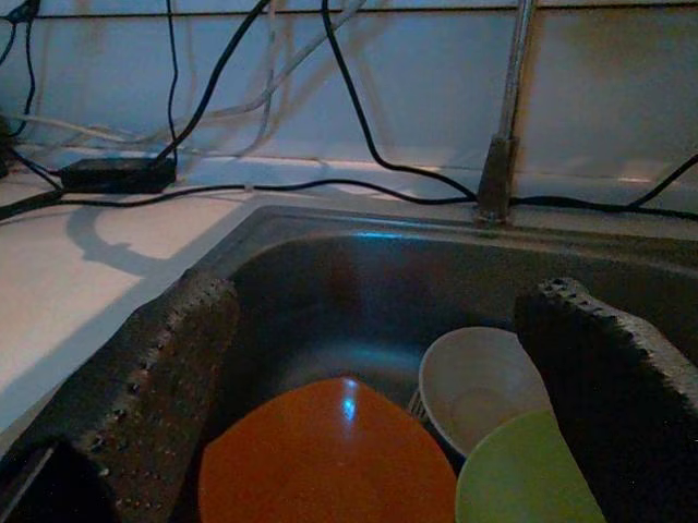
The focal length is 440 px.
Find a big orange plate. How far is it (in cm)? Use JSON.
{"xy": [328, 452], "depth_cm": 37.9}
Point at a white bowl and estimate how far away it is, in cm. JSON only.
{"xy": [481, 380], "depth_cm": 42.8}
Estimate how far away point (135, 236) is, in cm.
45.9
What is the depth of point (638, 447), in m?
0.065
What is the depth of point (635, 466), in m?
0.065
